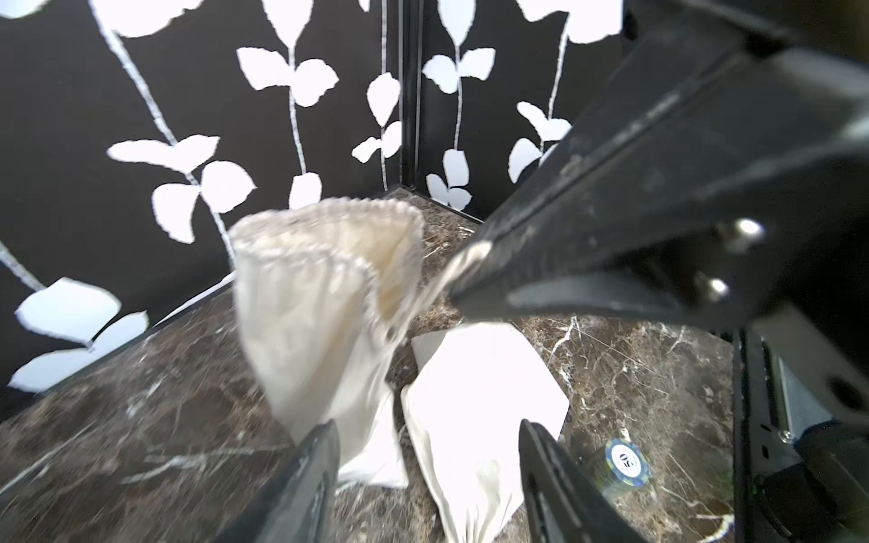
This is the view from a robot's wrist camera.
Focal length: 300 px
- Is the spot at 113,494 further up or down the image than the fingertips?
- Down.
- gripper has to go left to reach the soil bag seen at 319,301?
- Yes.
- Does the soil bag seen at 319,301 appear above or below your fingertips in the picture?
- Above.
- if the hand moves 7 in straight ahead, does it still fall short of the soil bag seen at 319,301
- No.
